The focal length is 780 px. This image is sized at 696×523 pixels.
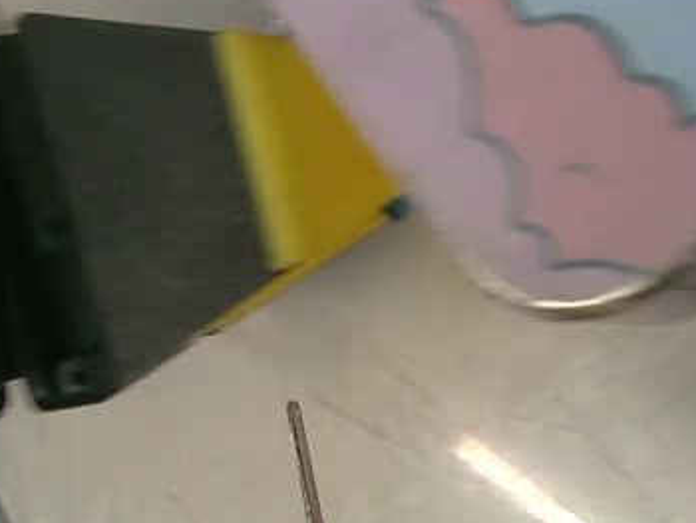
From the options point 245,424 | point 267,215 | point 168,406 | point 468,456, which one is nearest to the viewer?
point 267,215

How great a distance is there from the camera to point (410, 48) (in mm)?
79

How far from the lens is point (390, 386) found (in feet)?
0.578

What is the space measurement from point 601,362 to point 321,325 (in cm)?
7.6

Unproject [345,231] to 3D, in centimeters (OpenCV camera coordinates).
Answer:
(0.0, -0.4, 11.8)

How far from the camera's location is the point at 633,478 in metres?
0.133

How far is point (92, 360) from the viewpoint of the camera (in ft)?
0.418

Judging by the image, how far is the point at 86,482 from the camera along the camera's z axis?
0.283 metres

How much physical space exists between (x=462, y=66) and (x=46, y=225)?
79 mm

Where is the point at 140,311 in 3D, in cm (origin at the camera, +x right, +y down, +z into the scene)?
(-3.2, 0.8, 12.1)

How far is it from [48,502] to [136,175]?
9.28 inches

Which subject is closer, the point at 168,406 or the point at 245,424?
the point at 245,424

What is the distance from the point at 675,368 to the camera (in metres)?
0.130

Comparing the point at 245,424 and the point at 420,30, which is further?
the point at 245,424

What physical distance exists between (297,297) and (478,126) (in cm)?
13.4

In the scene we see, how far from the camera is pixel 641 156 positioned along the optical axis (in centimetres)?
6.2

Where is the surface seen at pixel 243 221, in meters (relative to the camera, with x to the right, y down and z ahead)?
(-0.015, -0.006, 0.115)

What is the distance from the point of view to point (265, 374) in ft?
0.689

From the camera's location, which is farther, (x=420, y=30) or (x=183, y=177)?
(x=183, y=177)

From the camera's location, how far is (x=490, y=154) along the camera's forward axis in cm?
7.2

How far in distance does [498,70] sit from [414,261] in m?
0.104

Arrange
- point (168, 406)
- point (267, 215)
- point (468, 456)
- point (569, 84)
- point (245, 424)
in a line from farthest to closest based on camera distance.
point (168, 406)
point (245, 424)
point (468, 456)
point (267, 215)
point (569, 84)
